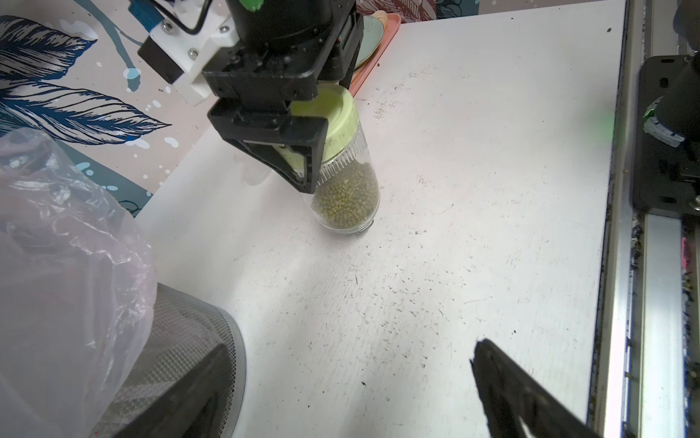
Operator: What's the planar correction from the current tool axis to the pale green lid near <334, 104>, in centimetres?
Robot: Left: 1.2 cm and up: 7.2 cm
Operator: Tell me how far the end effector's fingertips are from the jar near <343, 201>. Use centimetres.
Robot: 16.0 cm
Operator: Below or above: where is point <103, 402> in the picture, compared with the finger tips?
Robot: Below
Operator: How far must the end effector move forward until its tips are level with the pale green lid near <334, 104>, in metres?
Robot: 0.153 m
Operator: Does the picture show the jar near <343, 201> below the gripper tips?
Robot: No
